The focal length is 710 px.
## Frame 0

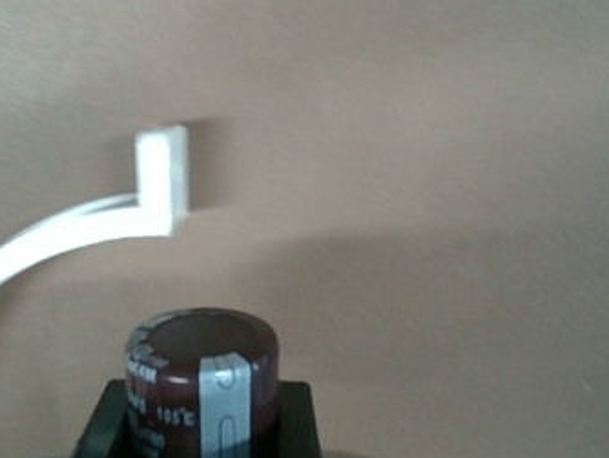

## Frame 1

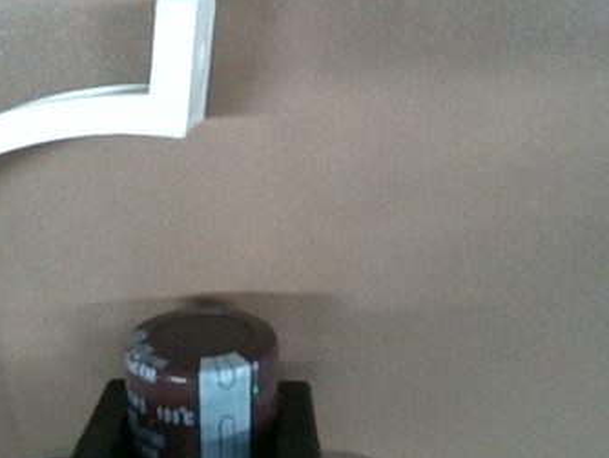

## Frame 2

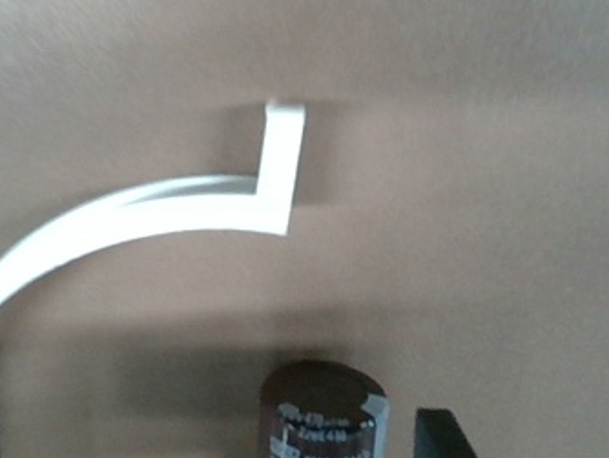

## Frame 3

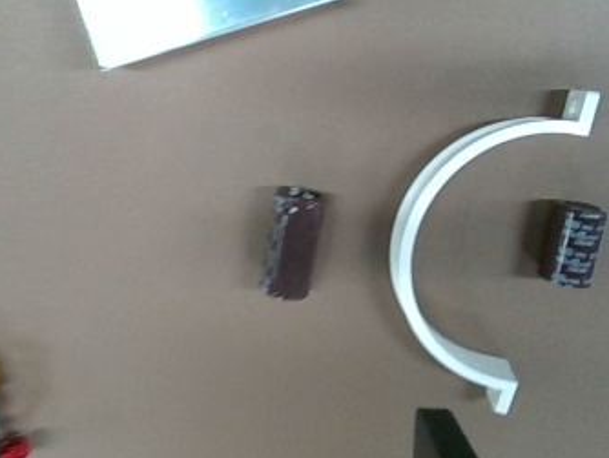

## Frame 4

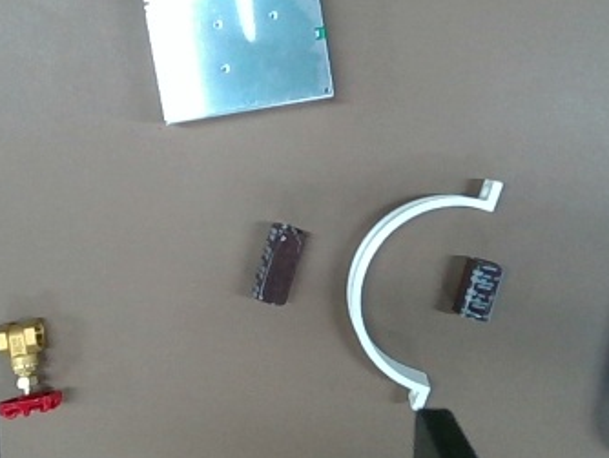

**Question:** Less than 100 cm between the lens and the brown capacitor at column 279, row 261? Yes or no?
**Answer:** Yes

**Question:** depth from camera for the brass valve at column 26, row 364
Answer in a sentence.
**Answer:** It's about 56.5 cm away.

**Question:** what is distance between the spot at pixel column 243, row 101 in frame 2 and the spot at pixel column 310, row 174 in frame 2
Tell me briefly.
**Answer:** About 2.3 cm apart.

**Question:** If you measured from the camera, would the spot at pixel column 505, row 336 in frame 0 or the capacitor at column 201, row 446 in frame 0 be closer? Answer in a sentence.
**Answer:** The capacitor at column 201, row 446 in frame 0 sits closer.

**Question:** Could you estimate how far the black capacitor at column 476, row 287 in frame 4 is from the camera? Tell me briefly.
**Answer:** Looks like 58.3 cm.

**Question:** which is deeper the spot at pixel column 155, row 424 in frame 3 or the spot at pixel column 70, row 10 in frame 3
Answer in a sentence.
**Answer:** The spot at pixel column 155, row 424 in frame 3 is the farther one.

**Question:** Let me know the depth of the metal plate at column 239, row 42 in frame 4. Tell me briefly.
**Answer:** 52.0 cm.

